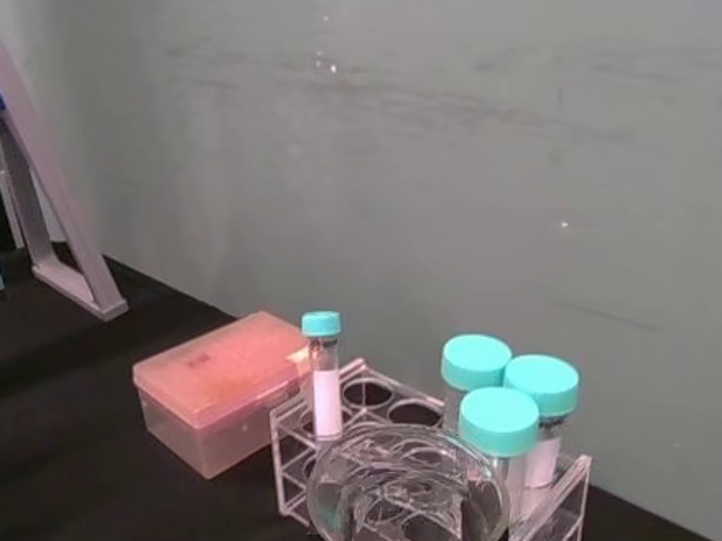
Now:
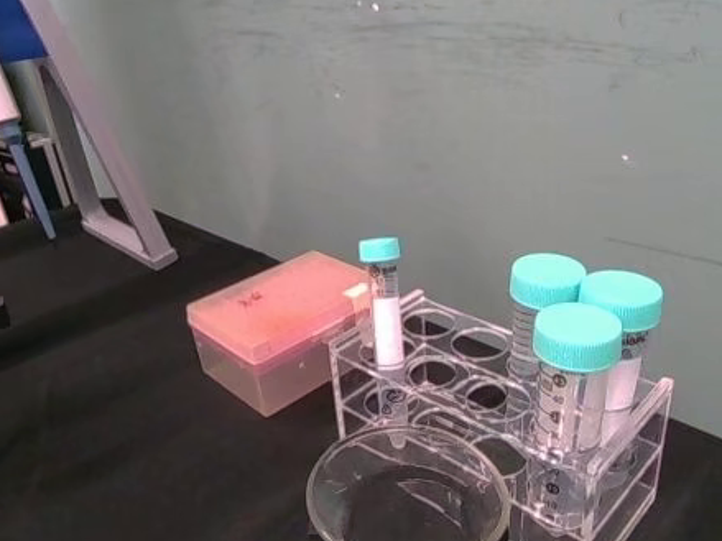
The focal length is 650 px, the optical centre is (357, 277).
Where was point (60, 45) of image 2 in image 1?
[17, 98]
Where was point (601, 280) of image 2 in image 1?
[524, 365]
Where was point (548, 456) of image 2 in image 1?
hidden
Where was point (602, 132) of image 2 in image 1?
[543, 200]
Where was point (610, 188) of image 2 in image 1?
[550, 253]
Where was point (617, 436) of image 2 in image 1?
[538, 511]
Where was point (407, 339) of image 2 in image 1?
[345, 409]
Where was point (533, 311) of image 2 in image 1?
[462, 392]
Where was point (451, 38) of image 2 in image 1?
[404, 103]
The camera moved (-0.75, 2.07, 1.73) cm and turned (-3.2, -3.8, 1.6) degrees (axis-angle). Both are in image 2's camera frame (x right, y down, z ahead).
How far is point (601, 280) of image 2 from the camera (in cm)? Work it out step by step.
Match in image 1: (524, 365)
Lens distortion: small
With the camera's turn undone = (524, 365) rotated by (3.2, 3.8, -1.6) degrees = (572, 324)
Shift in y = 324 - 280 = 44 px
Pixels from centre = 324 - 277 = 47 px
Depth = (focal length × move down - pixels from centre × move ahead) / shift = (650 × 2.07 - 47 × 1.73) / 44 = (1345.5 - 81.31) / 44 = 1264.19 / 44 = 28.7 cm
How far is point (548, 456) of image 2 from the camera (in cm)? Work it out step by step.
Match in image 1: hidden, so can't triangulate
Estimated depth ≈ 27.9 cm
